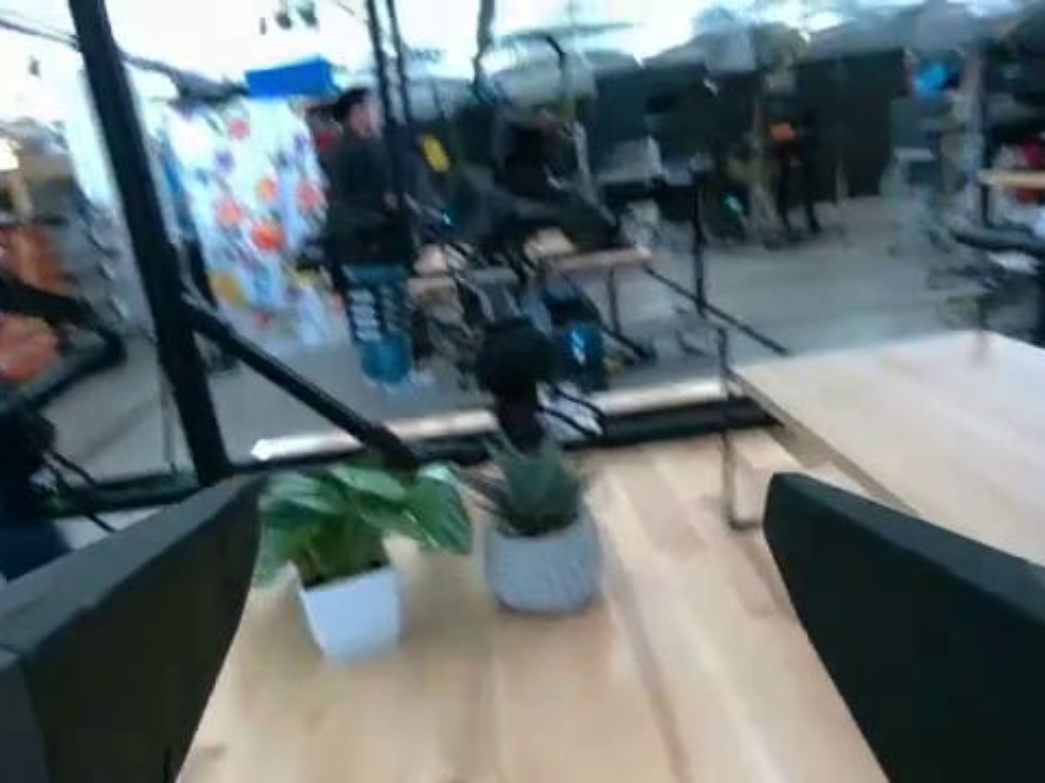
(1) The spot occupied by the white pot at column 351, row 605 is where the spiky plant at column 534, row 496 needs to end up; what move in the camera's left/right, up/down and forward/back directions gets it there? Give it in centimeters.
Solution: left by 13.2 cm, down by 7.1 cm and back by 3.7 cm
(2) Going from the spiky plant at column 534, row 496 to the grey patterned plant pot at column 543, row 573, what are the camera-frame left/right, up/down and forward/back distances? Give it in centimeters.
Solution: right by 0.4 cm, down by 5.1 cm and back by 2.4 cm
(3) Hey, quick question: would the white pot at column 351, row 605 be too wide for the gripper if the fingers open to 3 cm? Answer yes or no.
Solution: yes
